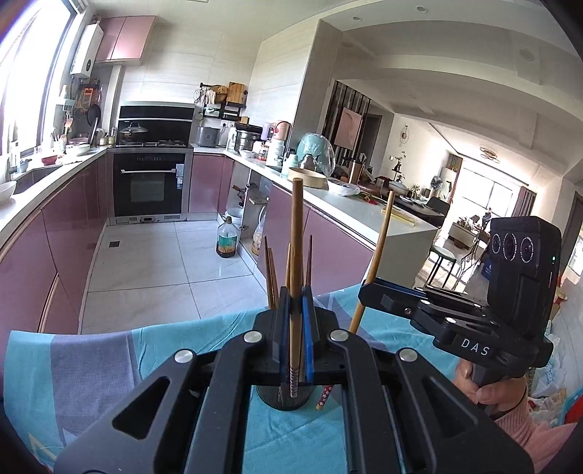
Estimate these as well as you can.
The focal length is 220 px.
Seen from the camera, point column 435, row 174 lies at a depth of 5.29 m.
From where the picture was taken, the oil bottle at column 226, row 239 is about 1.76 m away.
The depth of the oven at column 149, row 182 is 1.80 m.
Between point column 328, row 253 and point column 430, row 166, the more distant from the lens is point column 430, row 166.
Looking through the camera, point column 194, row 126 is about 2.19 m away.
